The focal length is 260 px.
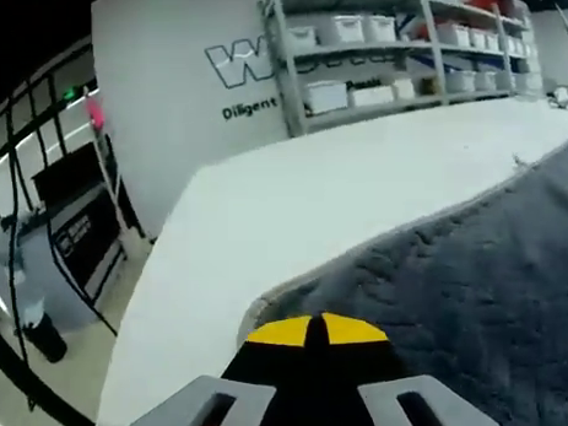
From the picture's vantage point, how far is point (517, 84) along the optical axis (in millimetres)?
2425

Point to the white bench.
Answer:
(319, 189)

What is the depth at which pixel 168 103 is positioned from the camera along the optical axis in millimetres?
2081

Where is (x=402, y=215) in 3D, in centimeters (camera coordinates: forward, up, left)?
(23.5, -0.3, -11.5)

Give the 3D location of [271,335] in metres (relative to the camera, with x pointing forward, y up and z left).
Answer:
(0.091, -0.046, 0.005)

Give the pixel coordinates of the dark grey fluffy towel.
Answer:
(528,275)

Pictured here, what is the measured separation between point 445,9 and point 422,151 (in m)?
3.041

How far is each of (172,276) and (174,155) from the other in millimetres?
2277

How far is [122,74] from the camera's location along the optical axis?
1.808 metres

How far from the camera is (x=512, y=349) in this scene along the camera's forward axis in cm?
7.8

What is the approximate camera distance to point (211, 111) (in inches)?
87.92

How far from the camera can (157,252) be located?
314mm

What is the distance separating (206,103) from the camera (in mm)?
2198

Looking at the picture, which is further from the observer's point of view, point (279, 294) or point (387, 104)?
point (387, 104)

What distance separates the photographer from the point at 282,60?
211.1 centimetres

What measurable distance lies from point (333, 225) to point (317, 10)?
8.804 ft

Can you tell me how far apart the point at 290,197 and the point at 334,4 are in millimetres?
2484

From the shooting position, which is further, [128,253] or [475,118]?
[128,253]

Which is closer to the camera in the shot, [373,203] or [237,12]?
[373,203]
